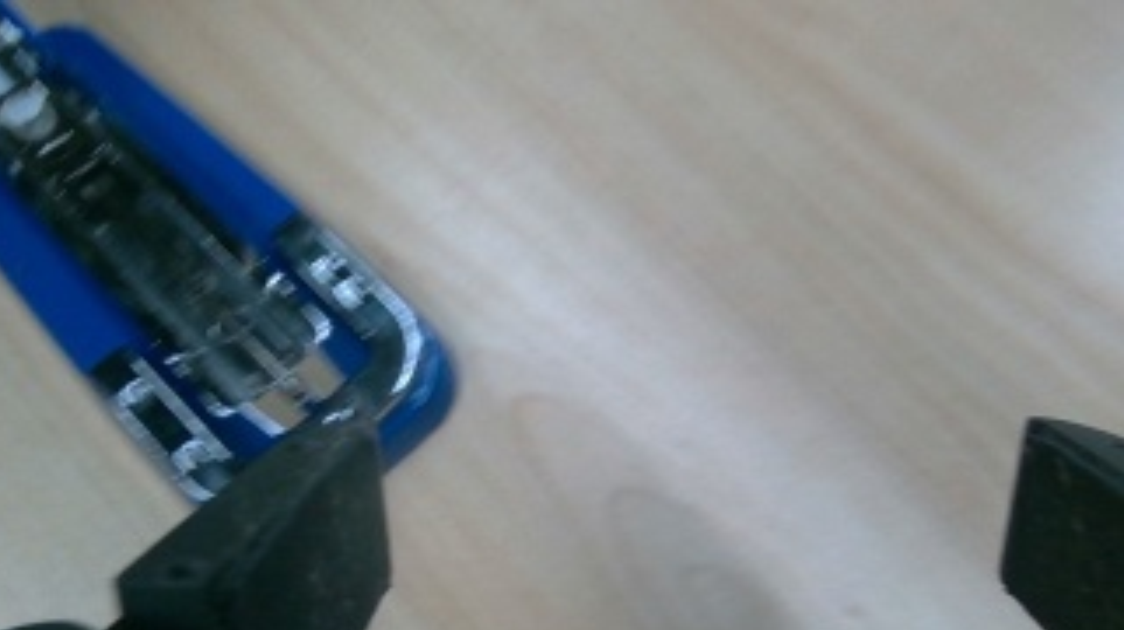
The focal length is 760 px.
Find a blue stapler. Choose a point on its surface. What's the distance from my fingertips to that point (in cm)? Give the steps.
Where the fingertips would meet: pixel (696, 463), depth ≈ 11.2 cm
Blue stapler: pixel (236, 330), depth ≈ 14.5 cm
Forward = object depth - fingertip depth = 14.5 - 11.2 = 3.3 cm
Right of the fingertips ≈ -8.5 cm
Down from the fingertips ≈ -2.3 cm
Straight-line distance = sqrt(forward^2 + right^2 + down^2) = sqrt(3.3^2 + (-8.5)^2 + (-2.3)^2) = 9.4 cm
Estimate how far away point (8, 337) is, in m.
0.163
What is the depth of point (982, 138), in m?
0.196
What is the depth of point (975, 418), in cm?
17.0
